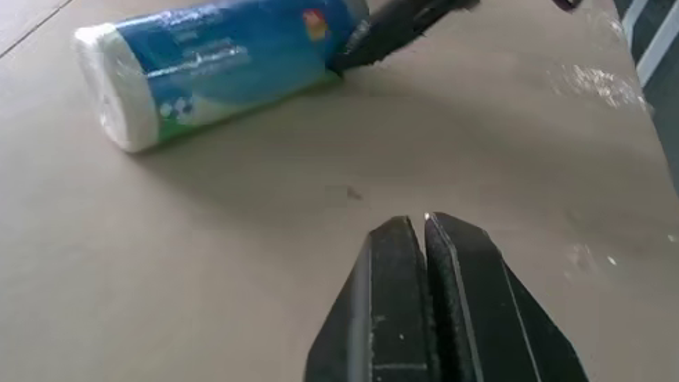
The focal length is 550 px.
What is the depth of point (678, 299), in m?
0.246
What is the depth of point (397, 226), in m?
0.085
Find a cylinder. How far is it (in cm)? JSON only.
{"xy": [170, 72], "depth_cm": 23.8}
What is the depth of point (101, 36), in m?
0.228
